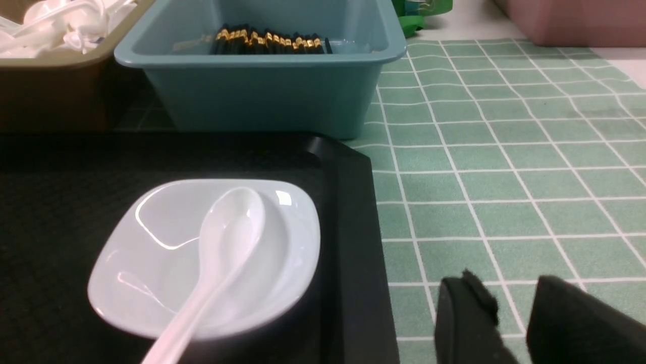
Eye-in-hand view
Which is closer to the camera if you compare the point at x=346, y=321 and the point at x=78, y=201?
point at x=346, y=321
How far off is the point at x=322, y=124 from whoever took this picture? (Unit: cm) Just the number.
41.2
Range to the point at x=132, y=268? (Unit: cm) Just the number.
27.4
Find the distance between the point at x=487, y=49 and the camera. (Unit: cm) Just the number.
59.7
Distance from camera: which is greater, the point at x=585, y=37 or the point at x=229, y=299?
point at x=585, y=37
